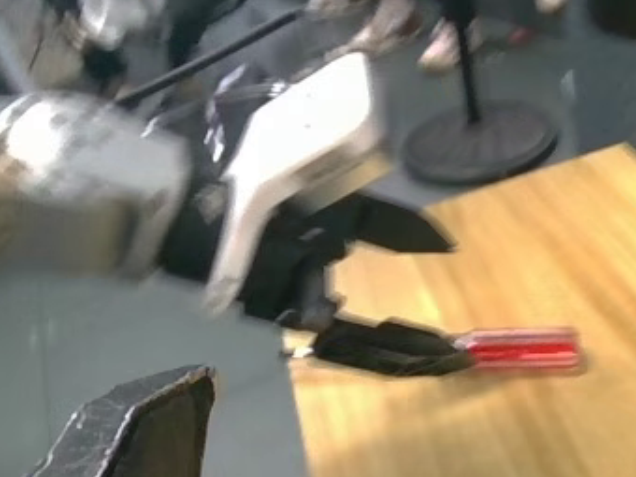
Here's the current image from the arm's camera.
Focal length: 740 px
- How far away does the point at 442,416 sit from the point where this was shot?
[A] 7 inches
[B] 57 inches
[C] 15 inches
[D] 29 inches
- C
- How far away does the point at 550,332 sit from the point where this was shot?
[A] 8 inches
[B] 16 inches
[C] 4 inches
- B
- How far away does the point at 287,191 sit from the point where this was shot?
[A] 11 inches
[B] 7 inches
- A
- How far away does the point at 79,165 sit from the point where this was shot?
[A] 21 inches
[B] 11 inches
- B
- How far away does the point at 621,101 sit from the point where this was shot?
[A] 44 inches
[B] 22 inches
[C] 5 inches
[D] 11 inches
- B
